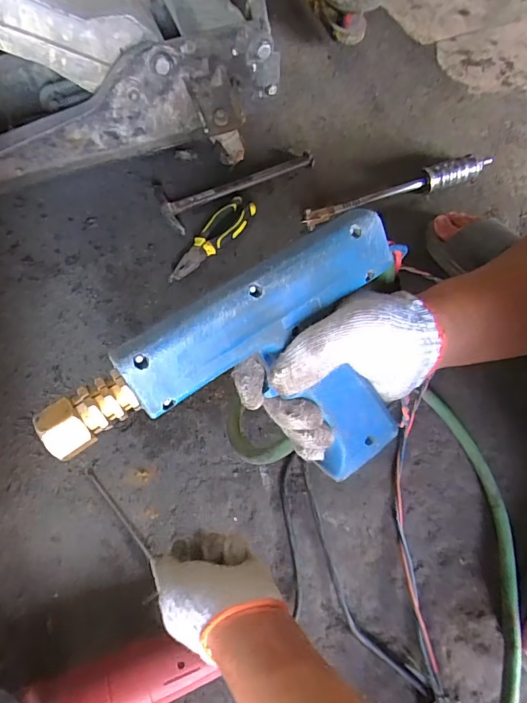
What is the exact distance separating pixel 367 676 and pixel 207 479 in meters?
0.293

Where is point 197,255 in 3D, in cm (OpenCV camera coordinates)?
(-11.1, -16.2, 73.6)

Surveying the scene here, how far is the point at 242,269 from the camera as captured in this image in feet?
2.520

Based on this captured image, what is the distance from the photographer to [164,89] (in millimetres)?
784

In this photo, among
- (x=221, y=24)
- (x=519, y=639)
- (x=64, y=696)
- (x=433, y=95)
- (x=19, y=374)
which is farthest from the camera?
(x=433, y=95)

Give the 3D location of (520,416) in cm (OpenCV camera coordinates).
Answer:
(36.5, 9.2, 61.8)

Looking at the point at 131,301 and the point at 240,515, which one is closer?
the point at 240,515

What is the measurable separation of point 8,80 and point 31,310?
0.505 metres

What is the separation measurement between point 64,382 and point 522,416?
26.44 inches

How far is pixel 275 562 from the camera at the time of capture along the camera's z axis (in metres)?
0.551

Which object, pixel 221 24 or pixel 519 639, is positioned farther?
pixel 221 24

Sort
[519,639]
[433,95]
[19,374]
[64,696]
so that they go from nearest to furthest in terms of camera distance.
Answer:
[64,696], [519,639], [19,374], [433,95]

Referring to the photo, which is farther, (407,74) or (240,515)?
(407,74)

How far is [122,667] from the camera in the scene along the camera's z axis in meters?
0.463

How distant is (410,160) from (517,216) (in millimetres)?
222

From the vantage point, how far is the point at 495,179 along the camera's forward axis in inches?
32.15

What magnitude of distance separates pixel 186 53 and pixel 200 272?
1.226 ft

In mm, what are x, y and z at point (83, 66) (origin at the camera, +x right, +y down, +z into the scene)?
(-301, -475, 728)

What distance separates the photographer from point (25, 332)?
0.693m

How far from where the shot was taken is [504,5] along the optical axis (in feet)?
3.410

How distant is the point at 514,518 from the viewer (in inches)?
22.79

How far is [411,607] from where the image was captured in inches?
20.78

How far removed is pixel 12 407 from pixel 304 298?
0.563 m
